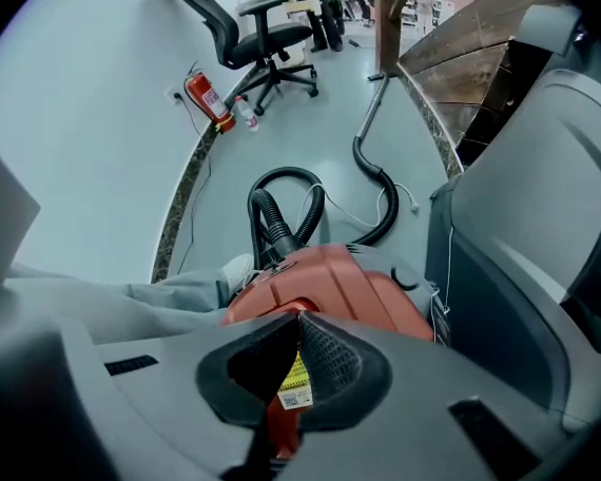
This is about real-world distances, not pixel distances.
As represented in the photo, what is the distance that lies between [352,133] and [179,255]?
3.641ft

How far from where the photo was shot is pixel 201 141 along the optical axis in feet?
2.810

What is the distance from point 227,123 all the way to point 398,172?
1.136 meters

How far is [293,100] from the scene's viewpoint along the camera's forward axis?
2.964 feet

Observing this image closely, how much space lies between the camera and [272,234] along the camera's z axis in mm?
318

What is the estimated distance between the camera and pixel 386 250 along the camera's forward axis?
0.534 m

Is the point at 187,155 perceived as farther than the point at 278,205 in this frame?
Yes

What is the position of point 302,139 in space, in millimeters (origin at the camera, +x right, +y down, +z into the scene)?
(10, -534, 756)

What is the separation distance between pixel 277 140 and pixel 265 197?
0.616m

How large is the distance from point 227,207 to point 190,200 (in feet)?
1.058

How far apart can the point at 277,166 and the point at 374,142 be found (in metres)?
0.495

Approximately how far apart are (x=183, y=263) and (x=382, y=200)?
3.154ft

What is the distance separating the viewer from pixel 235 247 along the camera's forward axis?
2.144 feet

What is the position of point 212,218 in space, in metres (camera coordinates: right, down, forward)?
(-0.441, -0.106, 0.732)

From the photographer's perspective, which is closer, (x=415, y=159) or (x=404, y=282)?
(x=404, y=282)

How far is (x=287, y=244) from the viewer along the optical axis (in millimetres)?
298

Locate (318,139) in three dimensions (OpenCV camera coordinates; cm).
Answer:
(9.7, -51.8, 73.2)

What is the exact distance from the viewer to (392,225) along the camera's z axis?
21.61 inches

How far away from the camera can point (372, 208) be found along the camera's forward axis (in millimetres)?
580

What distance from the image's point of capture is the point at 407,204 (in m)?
0.555

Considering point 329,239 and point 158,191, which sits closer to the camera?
point 329,239

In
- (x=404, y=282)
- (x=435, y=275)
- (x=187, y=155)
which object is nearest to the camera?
(x=404, y=282)

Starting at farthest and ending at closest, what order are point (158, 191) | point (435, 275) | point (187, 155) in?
point (187, 155), point (158, 191), point (435, 275)
